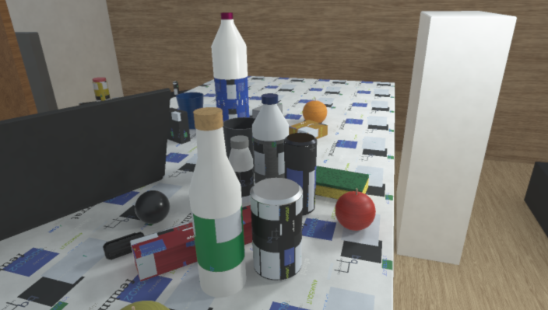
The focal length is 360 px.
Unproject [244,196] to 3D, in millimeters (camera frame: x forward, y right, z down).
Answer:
(618, -52, 71)

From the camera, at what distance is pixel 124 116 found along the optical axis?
587 mm

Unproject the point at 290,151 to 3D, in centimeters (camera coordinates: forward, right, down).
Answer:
(56.6, 2.6, -0.6)

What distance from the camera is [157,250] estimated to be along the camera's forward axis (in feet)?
1.550

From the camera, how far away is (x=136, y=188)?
2.311ft

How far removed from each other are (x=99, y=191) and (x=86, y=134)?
133 millimetres

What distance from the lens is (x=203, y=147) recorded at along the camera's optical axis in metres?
0.384

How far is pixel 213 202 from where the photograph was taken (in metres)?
0.393

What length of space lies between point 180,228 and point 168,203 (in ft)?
0.281

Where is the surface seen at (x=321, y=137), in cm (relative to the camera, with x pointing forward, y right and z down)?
(95.0, 12.4, -4.7)

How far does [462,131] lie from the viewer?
1.508 m

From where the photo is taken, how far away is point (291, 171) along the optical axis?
1.899ft

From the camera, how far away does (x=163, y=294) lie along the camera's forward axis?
17.82 inches

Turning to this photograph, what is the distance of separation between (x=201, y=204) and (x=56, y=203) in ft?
1.119

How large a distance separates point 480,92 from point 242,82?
1.041m

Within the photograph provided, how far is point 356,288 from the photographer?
456mm

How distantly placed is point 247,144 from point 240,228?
19.8 cm

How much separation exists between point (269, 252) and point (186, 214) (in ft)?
0.738
